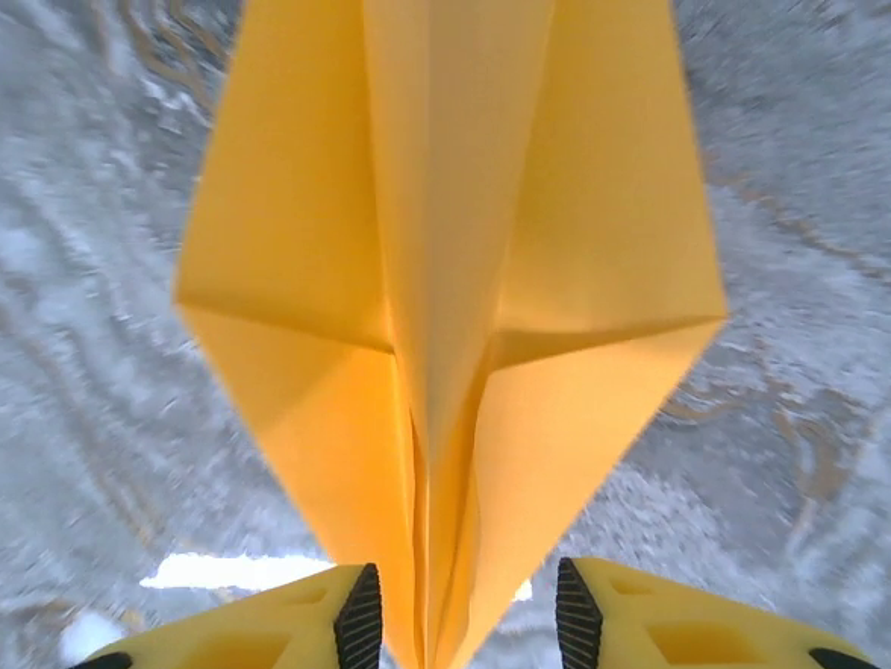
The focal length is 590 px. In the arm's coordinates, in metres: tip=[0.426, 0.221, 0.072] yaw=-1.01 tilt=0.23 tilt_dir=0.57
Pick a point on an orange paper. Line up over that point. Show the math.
Orange paper: at (449, 279)
Spot straight below the gripper: (468, 487)
Error right in the picture ≈ -0.003 m
Error up in the picture ≈ 0.047 m
Picture right, in the arm's axes = (cos(yaw), sin(yaw)) = (cos(-1.01), sin(-1.01)) = (0.532, -0.847)
Picture up, in the arm's axes = (-sin(yaw), cos(yaw)) = (0.847, 0.532)
Move = error right * picture right + error up * picture up = -0.003 * (0.532, -0.847) + 0.047 * (0.847, 0.532) = (0.038, 0.028) m
Target = tip + move = (0.426, 0.221) + (0.038, 0.028) = (0.464, 0.249) m
Length of the move = sqrt(0.038^2 + 0.028^2) = 0.047 m
Lined up before moving (within 0.02 m)? 0.047 >= 0.02, so no
